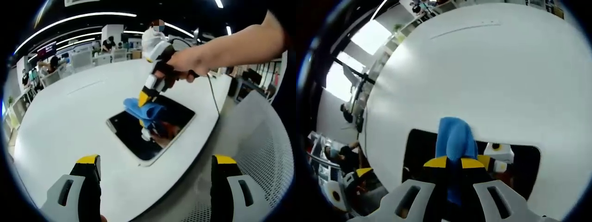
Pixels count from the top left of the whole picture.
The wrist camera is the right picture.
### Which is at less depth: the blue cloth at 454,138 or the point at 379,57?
the blue cloth at 454,138

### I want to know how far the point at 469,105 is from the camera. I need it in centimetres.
roughly 15.4 cm

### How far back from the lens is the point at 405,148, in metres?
roughly 0.184 m

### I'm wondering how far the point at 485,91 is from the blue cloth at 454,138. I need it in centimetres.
roughly 9.1 cm

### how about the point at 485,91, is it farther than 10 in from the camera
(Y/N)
N

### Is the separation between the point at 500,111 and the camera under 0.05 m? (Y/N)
N

